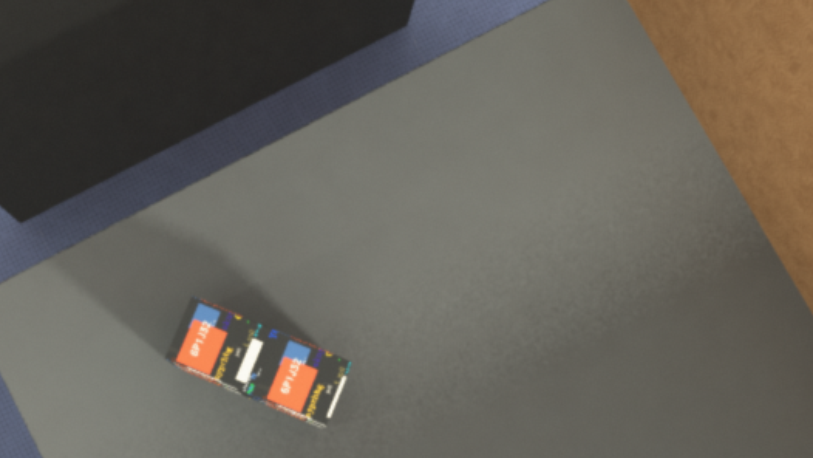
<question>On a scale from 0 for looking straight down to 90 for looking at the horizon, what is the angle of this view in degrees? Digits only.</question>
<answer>12</answer>
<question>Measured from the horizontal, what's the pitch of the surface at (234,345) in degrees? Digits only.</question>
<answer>0</answer>
